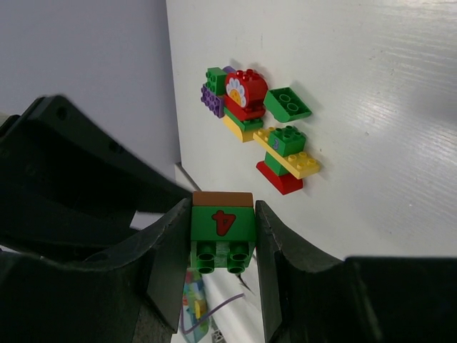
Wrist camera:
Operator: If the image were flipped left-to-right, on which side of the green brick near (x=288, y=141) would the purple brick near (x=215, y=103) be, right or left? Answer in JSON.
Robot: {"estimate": "right"}
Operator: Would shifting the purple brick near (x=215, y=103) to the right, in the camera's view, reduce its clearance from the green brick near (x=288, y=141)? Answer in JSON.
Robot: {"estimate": "yes"}
